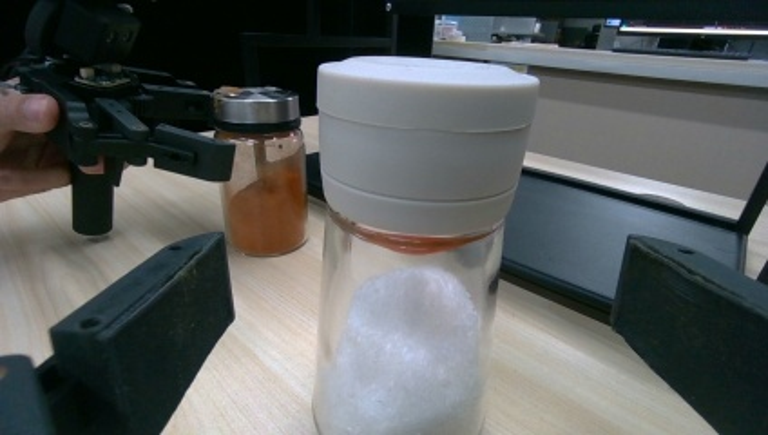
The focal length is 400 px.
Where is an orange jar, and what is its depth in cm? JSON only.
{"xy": [265, 171], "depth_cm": 25.8}
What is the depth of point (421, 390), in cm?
11.5
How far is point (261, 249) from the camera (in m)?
0.279
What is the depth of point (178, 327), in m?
0.073
